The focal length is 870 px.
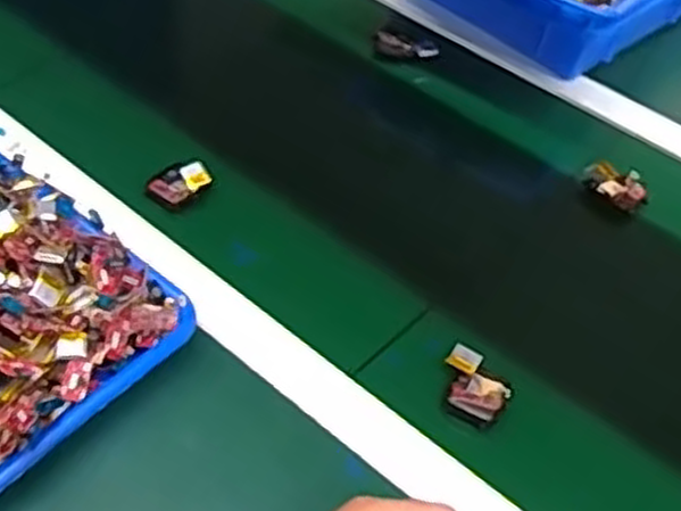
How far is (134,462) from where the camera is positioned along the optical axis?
1.689 ft

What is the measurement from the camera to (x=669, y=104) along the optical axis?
35.18 inches

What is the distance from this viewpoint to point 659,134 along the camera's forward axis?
0.834 meters

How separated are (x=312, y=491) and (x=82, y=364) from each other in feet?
0.520

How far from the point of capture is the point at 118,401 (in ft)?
1.721

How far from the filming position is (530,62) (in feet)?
2.787

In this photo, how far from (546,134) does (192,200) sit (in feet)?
1.250

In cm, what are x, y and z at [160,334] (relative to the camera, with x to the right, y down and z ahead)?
(-11.5, 5.0, 54.8)

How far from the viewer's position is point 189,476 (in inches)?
20.47

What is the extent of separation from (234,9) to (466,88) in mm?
253

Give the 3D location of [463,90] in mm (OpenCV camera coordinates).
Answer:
(113, -155, 853)

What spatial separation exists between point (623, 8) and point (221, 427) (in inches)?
20.18

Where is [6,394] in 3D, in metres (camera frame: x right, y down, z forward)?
(-0.193, 0.080, 0.482)

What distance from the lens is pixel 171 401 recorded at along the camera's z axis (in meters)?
0.533

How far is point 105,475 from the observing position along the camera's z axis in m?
0.507

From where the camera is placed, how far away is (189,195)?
668mm
